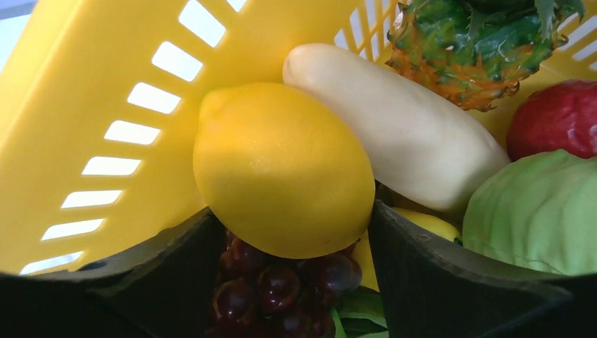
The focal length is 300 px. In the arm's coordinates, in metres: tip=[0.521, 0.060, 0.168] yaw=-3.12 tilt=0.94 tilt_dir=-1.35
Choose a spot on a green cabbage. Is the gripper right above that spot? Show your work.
Green cabbage: at (529, 227)
Where the gripper would land: (293, 204)
Error right in the picture ≈ 0.101 m
Error up in the picture ≈ -0.007 m
Picture right, in the arm's axes = (cos(yaw), sin(yaw)) = (cos(-3.12), sin(-3.12)) = (-1.000, -0.022)
Picture up, in the arm's axes = (-sin(yaw), cos(yaw)) = (0.022, -1.000)
Move = error right × picture right + error up × picture up = 0.101 × (-1.000, -0.022) + (-0.007) × (0.022, -1.000) = (-0.101, 0.005) m
New position = tip + move = (0.521, 0.060) + (-0.101, 0.005) = (0.420, 0.065) m
Length of the move = √((-0.101)² + 0.005²) = 0.101 m
Lined up (within 0.02 m)? 0.101 ≥ 0.02, so no
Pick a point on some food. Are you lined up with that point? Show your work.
Food: at (471, 46)
Where the gripper would land: (293, 204)
Error right in the picture ≈ 0.090 m
Error up in the picture ≈ 0.084 m
Picture right, in the arm's axes = (cos(yaw), sin(yaw)) = (cos(-3.12), sin(-3.12)) = (-1.000, -0.022)
Picture up, in the arm's axes = (-sin(yaw), cos(yaw)) = (0.022, -1.000)
Move = error right × picture right + error up × picture up = 0.090 × (-1.000, -0.022) + 0.084 × (0.022, -1.000) = (-0.088, -0.086) m
New position = tip + move = (0.521, 0.060) + (-0.088, -0.086) = (0.433, -0.026) m
Length of the move = √((-0.088)² + (-0.086)²) = 0.123 m
Lined up (within 0.02 m)? 0.123 ≥ 0.02, so no
